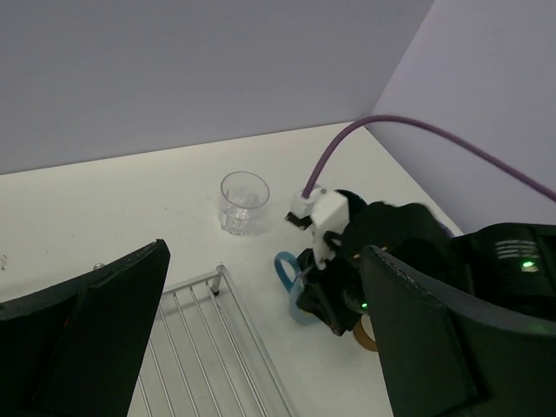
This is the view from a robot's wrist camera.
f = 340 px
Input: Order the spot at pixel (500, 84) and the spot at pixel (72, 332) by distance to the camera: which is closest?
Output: spot at pixel (72, 332)
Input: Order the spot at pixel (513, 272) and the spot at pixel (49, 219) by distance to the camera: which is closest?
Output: spot at pixel (513, 272)
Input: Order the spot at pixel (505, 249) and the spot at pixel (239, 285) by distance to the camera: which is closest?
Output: spot at pixel (505, 249)
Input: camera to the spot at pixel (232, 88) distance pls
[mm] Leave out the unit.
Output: 668
